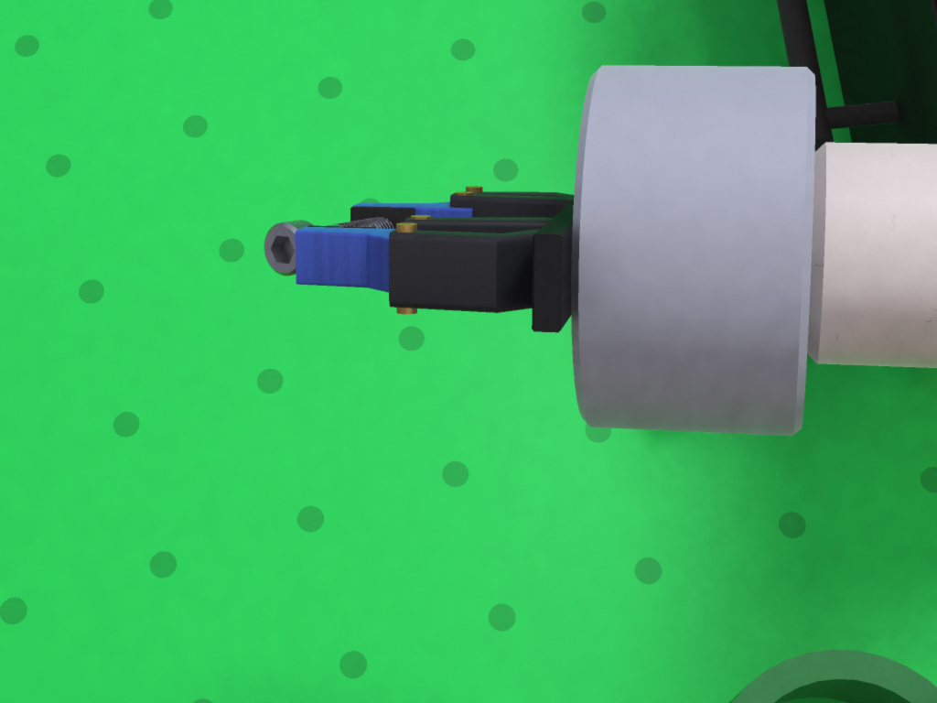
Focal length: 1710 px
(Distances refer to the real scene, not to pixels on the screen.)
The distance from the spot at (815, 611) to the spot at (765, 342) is 307 millimetres.
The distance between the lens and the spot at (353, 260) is 376 millimetres.
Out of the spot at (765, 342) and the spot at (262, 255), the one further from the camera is the spot at (262, 255).
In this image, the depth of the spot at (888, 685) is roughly 582 millimetres.
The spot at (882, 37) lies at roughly 634 millimetres from the camera.
